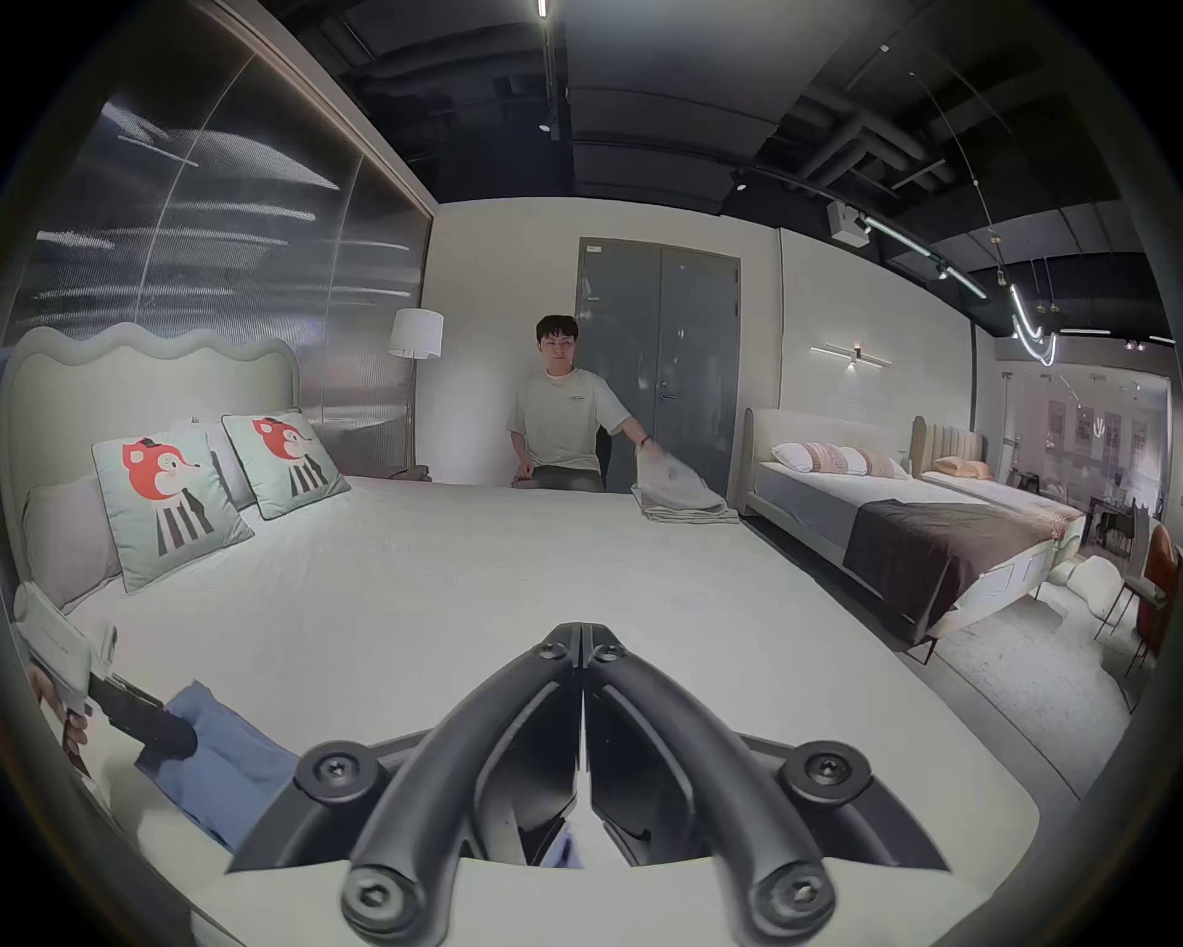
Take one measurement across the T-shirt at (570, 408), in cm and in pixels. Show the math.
Physical span ~ 51.9 cm
Opposite edges: (538, 464), (591, 372)
Span in the image = sqrt((591 - 538)**2 + (464 - 372)**2) = 106 px
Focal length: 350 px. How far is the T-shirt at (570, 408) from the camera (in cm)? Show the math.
Depth = focal length * physical span / span in the image = 350 * 51.9 / 106 = 171.4 cm
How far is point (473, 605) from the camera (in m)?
0.543
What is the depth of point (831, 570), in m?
1.653
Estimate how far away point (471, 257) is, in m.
2.531
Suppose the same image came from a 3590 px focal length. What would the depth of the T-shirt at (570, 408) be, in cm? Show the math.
Depth = focal length * physical span / span in the image = 3590 * 51.9 / 106 = 1757.7 cm
